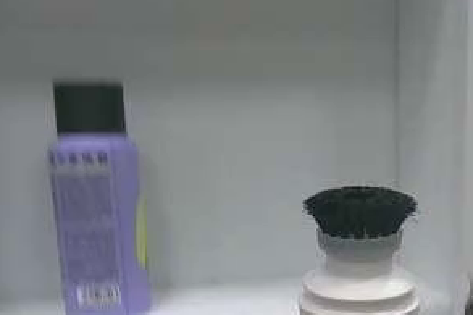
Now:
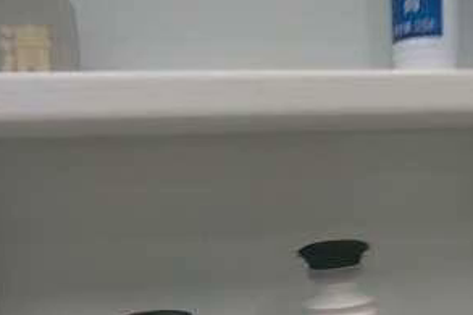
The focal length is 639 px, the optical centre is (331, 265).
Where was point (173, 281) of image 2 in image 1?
[111, 75]
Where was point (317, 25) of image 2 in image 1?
out of view
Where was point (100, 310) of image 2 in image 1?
[43, 97]
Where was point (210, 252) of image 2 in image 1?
[146, 51]
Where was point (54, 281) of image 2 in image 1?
out of view
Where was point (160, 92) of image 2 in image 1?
out of view
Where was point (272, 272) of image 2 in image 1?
[203, 74]
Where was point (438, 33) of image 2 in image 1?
out of view
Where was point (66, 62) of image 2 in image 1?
out of view
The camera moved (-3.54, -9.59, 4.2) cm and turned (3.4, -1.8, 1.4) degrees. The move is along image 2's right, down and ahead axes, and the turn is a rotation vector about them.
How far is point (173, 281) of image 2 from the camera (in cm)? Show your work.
Match in image 1: (111, 75)
Lens distortion: small
Corrected for the turn = (111, 75) rotated by (-3.4, 1.8, -1.4) degrees = (132, 122)
Shift in y = 122 - 281 = -159 px
Pixels from centre = 122 - 265 = -143 px
Depth = (focal length * move down - pixels from centre * move ahead) / shift = (639 * (-9.59) - (-143) * 4.2) / (-159) = (-6128.01 - (-600.6)) / (-159) = -5527.41 / (-159) = 34.8 cm
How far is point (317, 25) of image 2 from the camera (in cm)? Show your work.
Match in image 1: out of view, so can't triangulate
Depth by eye ~ 34.1 cm
